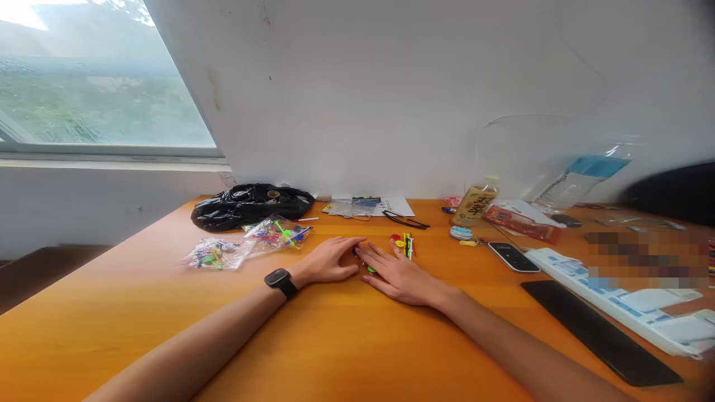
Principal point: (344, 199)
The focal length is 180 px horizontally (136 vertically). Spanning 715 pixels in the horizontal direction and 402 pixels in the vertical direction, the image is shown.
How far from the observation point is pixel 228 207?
0.500 m

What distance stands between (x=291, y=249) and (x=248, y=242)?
4.40 inches

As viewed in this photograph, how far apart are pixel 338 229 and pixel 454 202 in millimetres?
440

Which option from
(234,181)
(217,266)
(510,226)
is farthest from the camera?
(234,181)

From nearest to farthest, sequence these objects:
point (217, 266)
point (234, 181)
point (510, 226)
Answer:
1. point (217, 266)
2. point (510, 226)
3. point (234, 181)

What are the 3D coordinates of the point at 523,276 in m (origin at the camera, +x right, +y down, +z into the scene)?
(0.377, 0.216, 0.372)

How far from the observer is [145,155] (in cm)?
67.9

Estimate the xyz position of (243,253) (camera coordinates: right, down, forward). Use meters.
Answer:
(-0.234, 0.169, 0.407)

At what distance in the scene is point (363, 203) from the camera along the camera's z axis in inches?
24.08

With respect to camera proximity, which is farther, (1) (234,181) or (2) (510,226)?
(1) (234,181)

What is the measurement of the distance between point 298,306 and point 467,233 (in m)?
0.453

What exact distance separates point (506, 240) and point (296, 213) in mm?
586

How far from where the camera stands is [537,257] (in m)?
0.398

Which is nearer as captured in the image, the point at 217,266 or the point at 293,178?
the point at 217,266

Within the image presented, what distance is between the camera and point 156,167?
0.662 m

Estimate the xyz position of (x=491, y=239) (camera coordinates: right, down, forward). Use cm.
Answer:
(39.1, 14.3, 47.0)

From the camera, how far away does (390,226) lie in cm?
51.7

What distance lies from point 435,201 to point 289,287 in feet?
1.883

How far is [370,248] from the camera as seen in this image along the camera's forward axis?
1.346 feet

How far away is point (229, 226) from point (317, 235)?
9.69 inches

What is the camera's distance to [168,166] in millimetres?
660

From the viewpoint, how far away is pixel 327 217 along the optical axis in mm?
554
